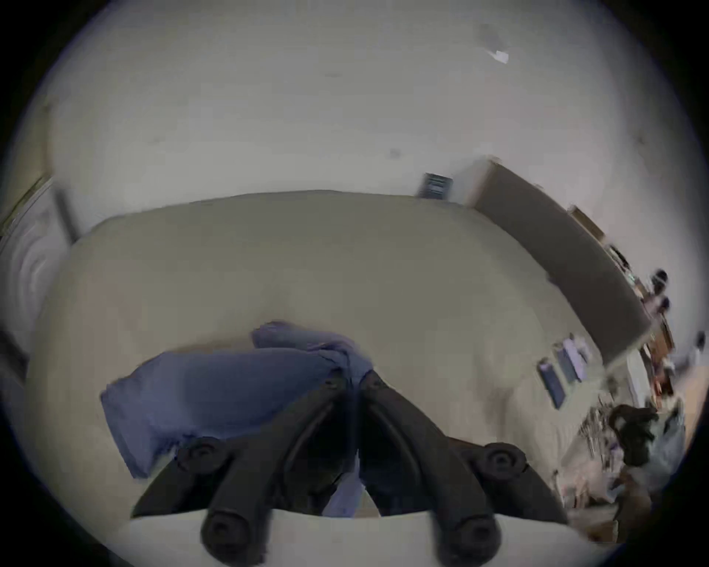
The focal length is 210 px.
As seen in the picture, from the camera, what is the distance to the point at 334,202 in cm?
75.0

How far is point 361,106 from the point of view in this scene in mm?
602

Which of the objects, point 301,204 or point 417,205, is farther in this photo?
point 417,205

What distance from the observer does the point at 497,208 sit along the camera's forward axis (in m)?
0.879

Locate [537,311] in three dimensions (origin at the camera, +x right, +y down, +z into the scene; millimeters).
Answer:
(598, 88, 514)

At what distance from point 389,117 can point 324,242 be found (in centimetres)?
60.8

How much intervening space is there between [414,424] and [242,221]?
2.194 feet

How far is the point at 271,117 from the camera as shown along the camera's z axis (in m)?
0.538

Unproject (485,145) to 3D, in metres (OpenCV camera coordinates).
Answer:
(0.728, -0.778, 0.852)

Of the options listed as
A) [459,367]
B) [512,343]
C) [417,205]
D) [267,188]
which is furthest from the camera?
[417,205]

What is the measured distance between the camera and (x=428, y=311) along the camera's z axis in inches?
17.60

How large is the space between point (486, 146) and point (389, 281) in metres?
1.081

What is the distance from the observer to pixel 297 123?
586 millimetres

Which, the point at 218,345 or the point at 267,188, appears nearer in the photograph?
the point at 218,345

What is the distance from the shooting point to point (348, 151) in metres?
0.733

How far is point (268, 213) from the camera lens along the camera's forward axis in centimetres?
62.4

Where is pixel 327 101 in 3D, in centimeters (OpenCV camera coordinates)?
(-9.7, -65.1, 55.7)

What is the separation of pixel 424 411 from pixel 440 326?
0.190 m

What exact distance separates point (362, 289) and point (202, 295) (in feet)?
1.134

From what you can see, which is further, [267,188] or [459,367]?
[267,188]

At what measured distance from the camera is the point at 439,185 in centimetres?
98.6

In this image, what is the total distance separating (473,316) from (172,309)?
26.57 inches

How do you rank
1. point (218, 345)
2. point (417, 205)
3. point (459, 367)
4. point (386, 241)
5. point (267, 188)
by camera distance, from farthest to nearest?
point (417, 205) → point (267, 188) → point (386, 241) → point (459, 367) → point (218, 345)
